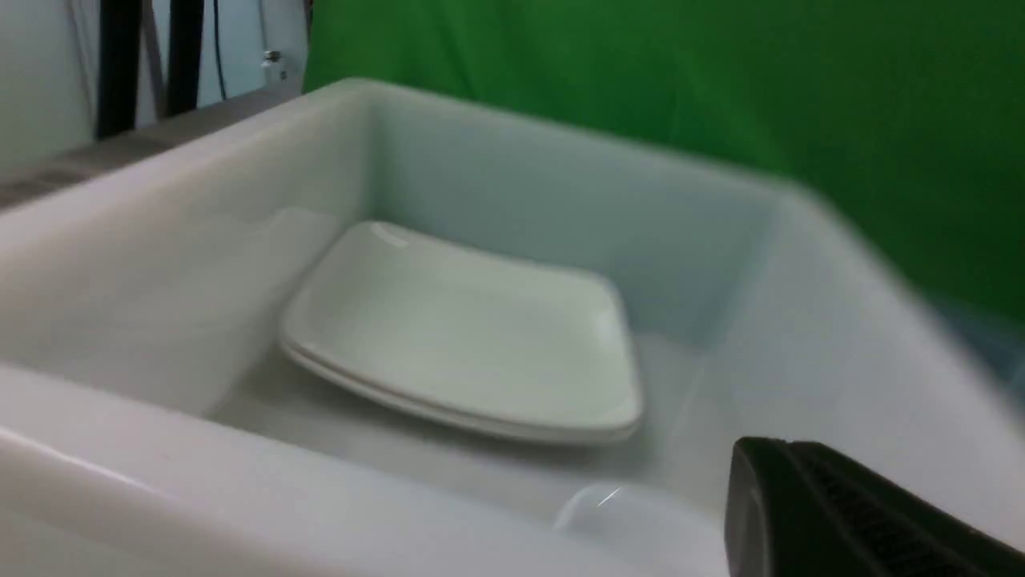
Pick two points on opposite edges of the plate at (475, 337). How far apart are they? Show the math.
Real size ≈ 22.7 cm
Edge pixels: (296, 294), (636, 376)
Size in pixels = √((636 - 296)² + (376 - 294)²) = 350 px
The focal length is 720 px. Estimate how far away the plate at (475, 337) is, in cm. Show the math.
Depth = focal length × real size / size in pixels = 720 × 22.7 / 350 = 46.7 cm
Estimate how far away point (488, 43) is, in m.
0.62
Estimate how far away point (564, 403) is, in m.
0.45
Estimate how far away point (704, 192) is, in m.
0.60
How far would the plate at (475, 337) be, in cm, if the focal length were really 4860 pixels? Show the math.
Depth = focal length × real size / size in pixels = 4860 × 22.7 / 350 = 315.2 cm
